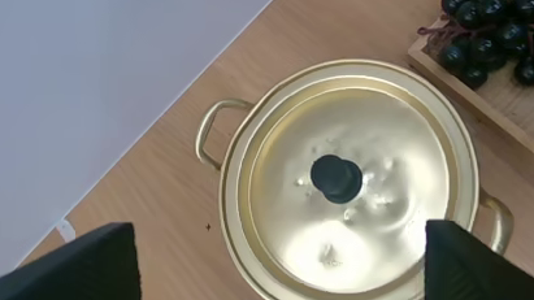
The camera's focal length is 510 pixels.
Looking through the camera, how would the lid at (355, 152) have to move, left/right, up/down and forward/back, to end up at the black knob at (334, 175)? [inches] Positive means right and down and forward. [-0.5, 0.5, -1.0]
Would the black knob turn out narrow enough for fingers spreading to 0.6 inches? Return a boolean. False
